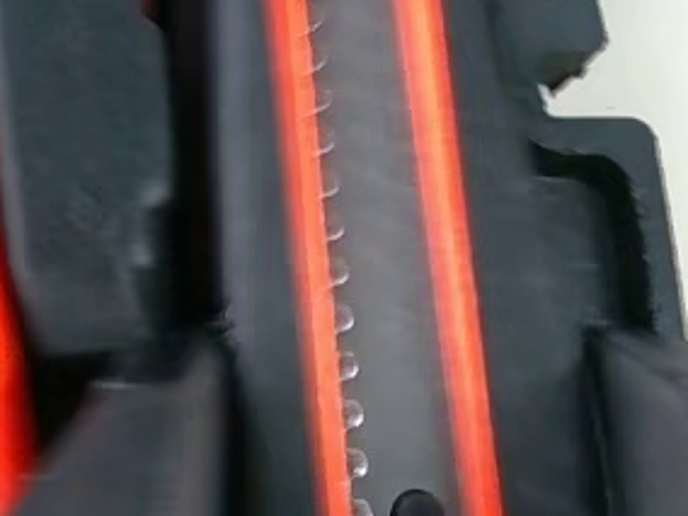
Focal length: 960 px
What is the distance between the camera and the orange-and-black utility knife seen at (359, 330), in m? About 0.099 metres.
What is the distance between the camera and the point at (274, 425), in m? About 0.094 metres.
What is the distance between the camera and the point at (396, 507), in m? About 0.094 metres.
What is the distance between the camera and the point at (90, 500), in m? About 0.071 metres.
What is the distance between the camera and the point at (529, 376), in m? About 0.099 metres.
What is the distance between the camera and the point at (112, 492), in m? About 0.072 metres.
